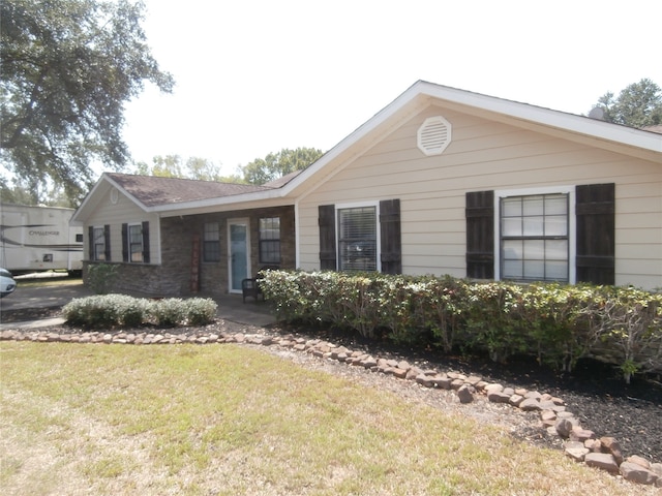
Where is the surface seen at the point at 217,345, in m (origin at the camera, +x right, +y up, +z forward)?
(-1.65, -1.42, 5.76)

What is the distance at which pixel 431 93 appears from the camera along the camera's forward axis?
236 inches

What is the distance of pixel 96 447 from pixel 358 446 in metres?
1.96

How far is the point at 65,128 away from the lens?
16938 mm

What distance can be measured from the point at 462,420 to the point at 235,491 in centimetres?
192

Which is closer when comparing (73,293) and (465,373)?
(465,373)

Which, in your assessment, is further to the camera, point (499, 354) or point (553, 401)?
point (499, 354)

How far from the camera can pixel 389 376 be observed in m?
4.45

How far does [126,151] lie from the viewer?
18.3 m

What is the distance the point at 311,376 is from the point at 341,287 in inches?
73.1

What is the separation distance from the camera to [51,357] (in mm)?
5336

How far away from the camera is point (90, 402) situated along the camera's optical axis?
378 centimetres

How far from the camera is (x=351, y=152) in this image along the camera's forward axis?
7285 mm

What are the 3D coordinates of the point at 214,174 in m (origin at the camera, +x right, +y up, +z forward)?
(-15.77, 10.02, 53.62)

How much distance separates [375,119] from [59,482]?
6000 mm

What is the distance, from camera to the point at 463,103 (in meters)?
5.71

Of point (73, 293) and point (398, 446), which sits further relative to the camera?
point (73, 293)

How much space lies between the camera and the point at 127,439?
307cm

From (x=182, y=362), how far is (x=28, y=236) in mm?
17138

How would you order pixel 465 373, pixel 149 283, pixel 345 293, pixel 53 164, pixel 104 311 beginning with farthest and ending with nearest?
pixel 53 164
pixel 149 283
pixel 104 311
pixel 345 293
pixel 465 373

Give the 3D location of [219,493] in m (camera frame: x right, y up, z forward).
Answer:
(-0.68, -1.49, 2.40)

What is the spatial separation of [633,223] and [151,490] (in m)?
5.52

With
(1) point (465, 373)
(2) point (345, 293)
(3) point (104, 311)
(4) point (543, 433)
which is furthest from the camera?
(3) point (104, 311)
